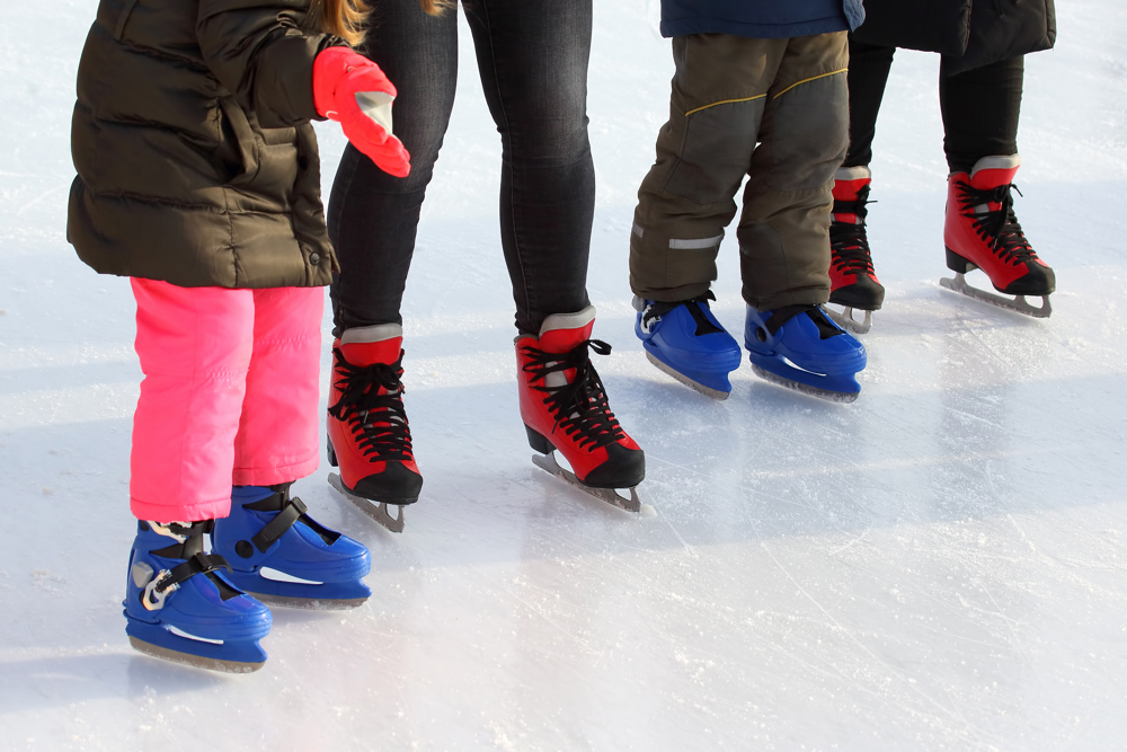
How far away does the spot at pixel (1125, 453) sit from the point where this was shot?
Estimated at 8.4 feet.
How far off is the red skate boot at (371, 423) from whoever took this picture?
It's about 7.5 feet away.
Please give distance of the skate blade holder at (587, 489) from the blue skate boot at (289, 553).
About 1.6 feet.
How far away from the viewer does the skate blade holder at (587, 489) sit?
Somewhere near 7.8 feet.
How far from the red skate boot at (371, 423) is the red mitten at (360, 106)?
It comes to 2.2 feet.
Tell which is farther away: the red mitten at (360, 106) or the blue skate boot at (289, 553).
The blue skate boot is the farther one.
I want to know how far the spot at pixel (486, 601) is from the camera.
Depth: 6.9 feet.
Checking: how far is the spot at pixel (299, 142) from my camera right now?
Looks like 6.4 feet.
